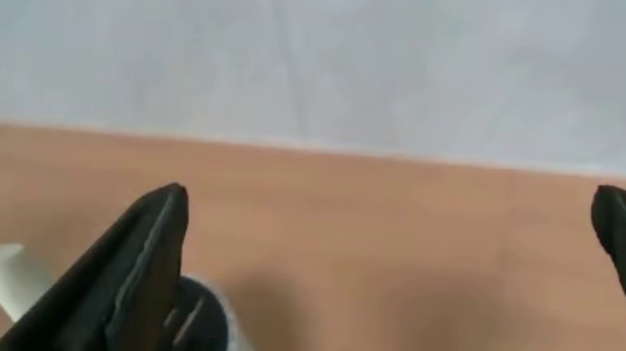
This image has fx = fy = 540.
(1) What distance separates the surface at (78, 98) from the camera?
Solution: Close to 1026 mm.
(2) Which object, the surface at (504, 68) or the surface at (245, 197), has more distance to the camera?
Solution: The surface at (245, 197) is further away.
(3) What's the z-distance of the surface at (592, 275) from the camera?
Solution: Roughly 615 mm.
